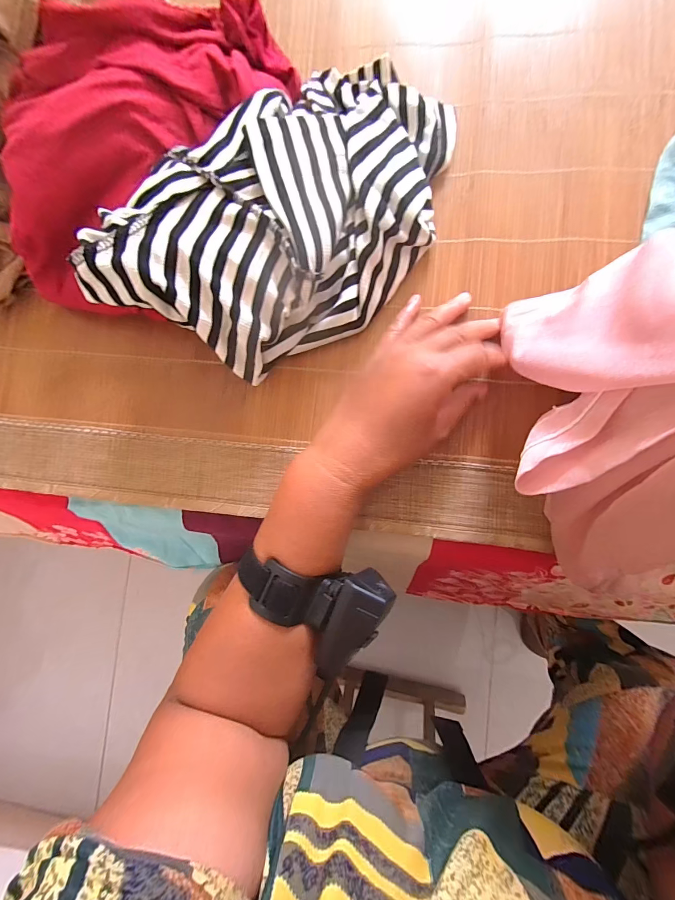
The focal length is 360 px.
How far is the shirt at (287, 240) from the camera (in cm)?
25.2
